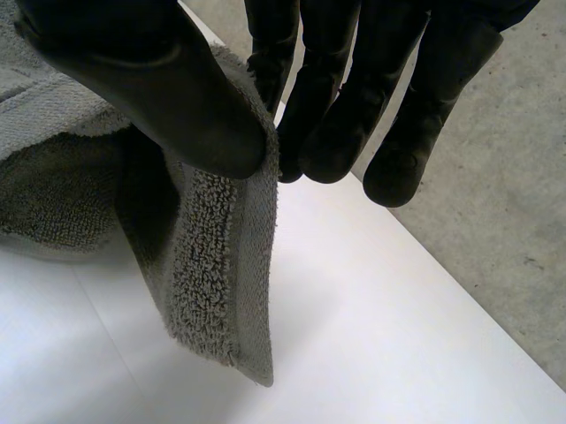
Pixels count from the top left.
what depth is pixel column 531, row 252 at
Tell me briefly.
Looking through the camera, pixel column 531, row 252 is about 53.3 centimeters away.
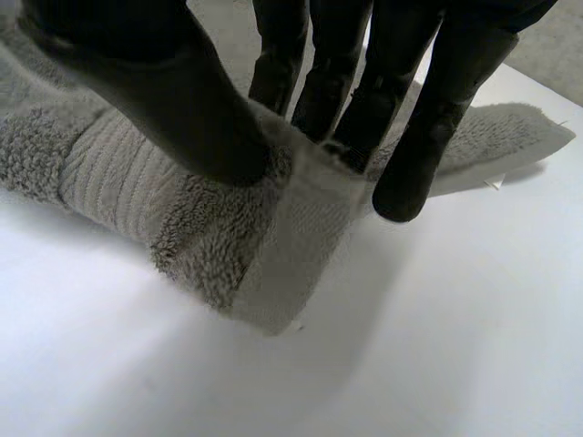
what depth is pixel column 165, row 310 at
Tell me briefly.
Looking through the camera, pixel column 165, row 310 is about 20.0 centimeters away.
